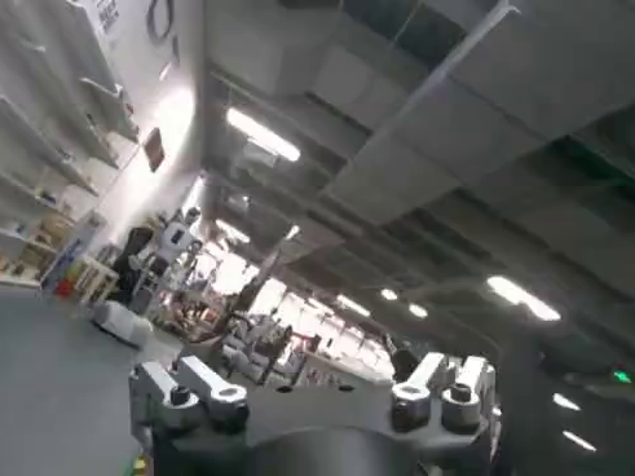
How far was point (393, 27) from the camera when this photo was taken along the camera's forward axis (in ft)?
12.033

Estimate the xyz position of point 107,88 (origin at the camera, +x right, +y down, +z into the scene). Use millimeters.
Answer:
(-1496, -1065, 2965)

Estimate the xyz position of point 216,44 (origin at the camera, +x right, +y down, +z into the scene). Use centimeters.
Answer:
(-116.8, -222.5, 489.6)

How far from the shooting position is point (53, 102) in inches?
111.22

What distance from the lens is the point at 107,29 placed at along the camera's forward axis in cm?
288.5

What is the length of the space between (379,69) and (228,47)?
74.18 inches

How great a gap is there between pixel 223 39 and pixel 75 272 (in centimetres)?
312.9

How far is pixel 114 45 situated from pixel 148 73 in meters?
0.822

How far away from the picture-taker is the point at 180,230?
14.630 feet

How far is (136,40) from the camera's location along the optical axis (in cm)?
335.3

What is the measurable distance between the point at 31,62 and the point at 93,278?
3211mm

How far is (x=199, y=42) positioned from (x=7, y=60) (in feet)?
9.264

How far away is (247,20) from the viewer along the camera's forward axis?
432.7cm

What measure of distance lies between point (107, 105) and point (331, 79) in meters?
2.258

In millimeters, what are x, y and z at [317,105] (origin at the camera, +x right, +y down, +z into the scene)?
(-9, -1620, 5292)

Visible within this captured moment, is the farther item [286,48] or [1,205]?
[286,48]

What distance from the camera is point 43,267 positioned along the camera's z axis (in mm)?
3951

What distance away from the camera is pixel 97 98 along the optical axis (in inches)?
128.78

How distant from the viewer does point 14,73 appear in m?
2.312

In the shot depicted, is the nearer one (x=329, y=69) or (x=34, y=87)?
(x=34, y=87)

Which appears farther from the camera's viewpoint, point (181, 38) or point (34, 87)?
point (181, 38)
